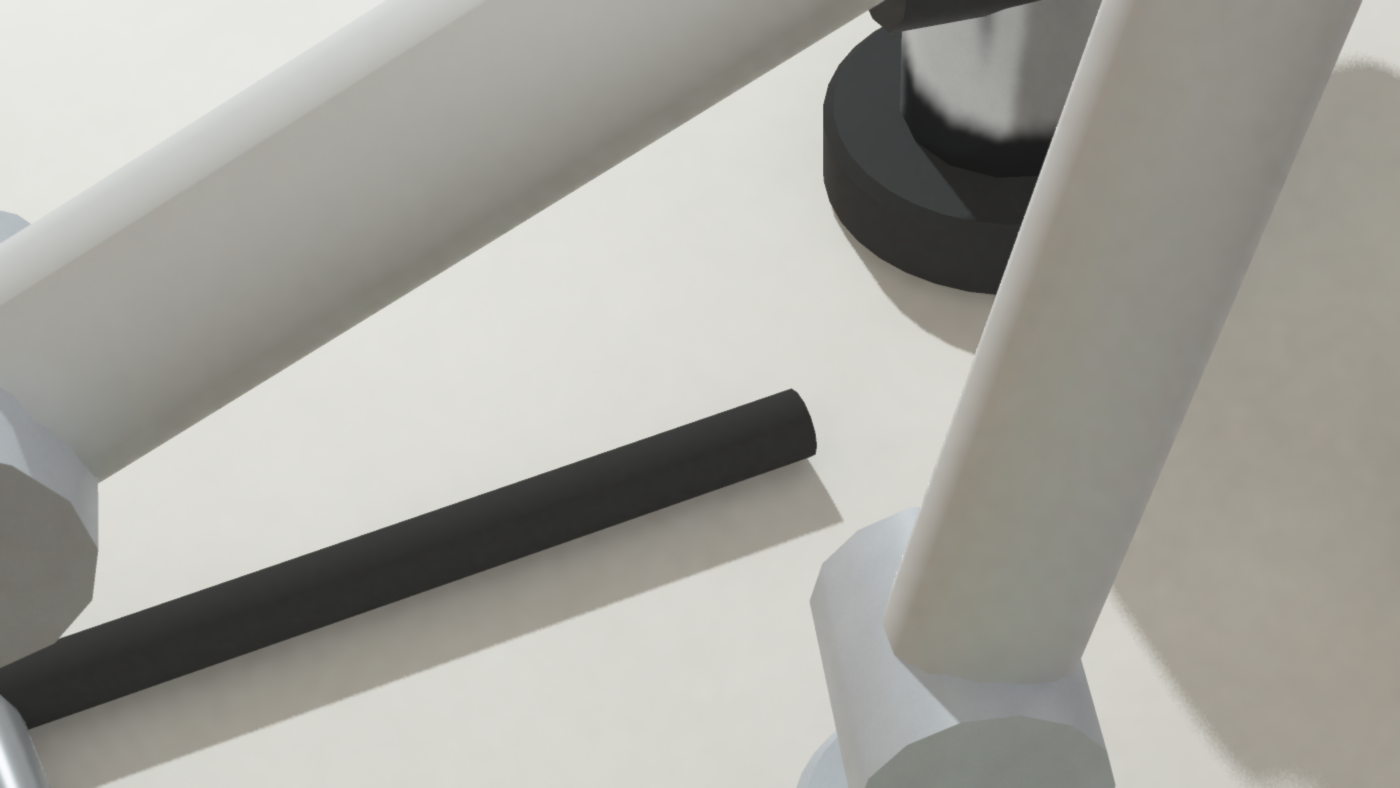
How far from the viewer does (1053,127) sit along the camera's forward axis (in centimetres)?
116.3

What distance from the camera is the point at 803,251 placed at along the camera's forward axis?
47.43 inches

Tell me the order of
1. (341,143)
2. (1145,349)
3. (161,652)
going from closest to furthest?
(341,143) → (1145,349) → (161,652)

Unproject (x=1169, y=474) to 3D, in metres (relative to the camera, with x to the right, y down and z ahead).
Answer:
(0.162, 0.028, 1.121)

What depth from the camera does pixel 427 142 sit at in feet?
2.26

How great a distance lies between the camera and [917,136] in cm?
119.1

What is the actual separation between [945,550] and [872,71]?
0.38 metres

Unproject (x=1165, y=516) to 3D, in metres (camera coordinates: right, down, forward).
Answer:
(0.158, 0.042, 1.107)

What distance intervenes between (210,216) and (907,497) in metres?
0.46

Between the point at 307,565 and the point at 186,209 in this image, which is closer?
the point at 186,209

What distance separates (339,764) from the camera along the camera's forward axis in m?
1.04

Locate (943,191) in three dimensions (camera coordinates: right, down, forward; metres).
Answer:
(0.088, -0.073, 1.174)

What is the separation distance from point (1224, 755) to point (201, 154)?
0.46 meters

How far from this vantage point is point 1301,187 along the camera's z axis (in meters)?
1.22

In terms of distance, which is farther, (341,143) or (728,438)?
(728,438)

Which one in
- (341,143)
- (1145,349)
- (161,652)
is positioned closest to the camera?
(341,143)

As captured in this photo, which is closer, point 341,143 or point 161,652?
point 341,143

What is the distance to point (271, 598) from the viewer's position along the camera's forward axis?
1.06 m

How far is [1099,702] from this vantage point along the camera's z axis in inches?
41.39

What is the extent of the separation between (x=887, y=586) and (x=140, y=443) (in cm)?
27.4

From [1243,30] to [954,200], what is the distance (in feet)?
1.42

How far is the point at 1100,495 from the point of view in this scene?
844 mm

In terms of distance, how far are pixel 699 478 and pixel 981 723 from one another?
0.24 m
